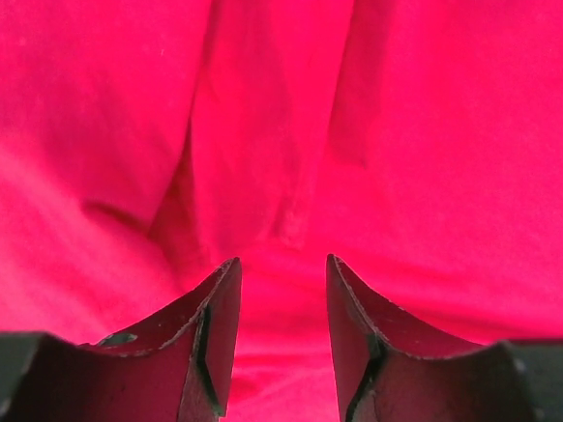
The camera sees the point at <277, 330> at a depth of 21 cm.
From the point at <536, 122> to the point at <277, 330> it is 16 cm.
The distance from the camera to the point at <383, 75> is 15 cm.
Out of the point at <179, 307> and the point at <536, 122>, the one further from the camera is the point at <536, 122>.
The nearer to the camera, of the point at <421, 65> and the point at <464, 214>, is the point at <421, 65>.
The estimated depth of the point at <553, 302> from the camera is 20 cm.
